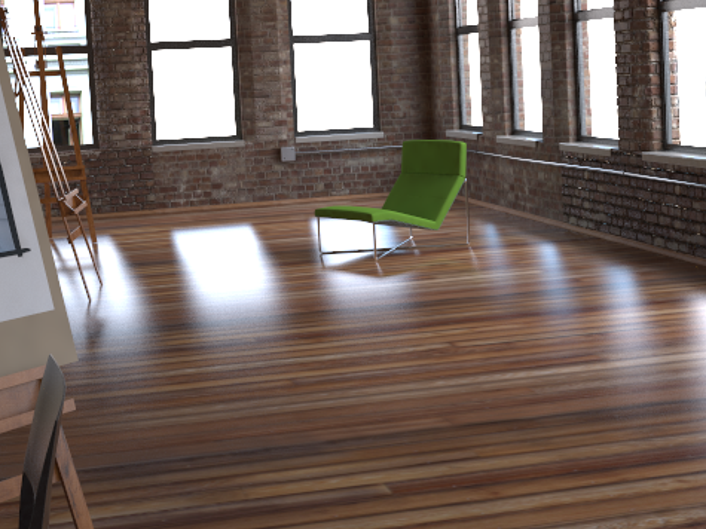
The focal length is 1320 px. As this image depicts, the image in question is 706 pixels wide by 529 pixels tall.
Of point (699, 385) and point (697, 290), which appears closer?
point (699, 385)

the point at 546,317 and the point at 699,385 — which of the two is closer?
the point at 699,385

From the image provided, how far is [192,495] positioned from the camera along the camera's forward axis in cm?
442

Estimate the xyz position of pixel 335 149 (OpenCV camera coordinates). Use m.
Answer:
(-0.19, -1.21, 13.77)

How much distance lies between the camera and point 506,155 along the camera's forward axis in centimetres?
1189

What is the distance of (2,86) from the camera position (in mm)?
3485

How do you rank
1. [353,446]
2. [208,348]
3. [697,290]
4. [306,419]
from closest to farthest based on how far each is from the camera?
[353,446], [306,419], [208,348], [697,290]

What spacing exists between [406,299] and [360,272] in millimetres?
1129

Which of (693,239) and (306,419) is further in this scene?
(693,239)

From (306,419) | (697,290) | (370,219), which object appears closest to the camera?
(306,419)

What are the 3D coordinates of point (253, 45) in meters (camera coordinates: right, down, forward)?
(-1.03, -2.26, 13.41)

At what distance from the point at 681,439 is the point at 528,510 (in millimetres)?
928

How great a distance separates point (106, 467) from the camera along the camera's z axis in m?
4.78

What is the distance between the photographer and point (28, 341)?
11.1 ft

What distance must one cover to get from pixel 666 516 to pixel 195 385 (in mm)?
2532

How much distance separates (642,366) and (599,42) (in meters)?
4.79

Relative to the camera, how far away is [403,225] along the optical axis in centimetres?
974

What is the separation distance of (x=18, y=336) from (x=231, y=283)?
5374mm

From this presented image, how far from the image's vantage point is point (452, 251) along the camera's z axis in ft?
31.7

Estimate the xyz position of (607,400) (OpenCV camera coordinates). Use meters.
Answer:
(1.02, 0.54, 5.36)

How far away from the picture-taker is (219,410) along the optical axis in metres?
5.49

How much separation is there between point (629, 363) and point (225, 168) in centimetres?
809

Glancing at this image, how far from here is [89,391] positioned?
19.4 ft
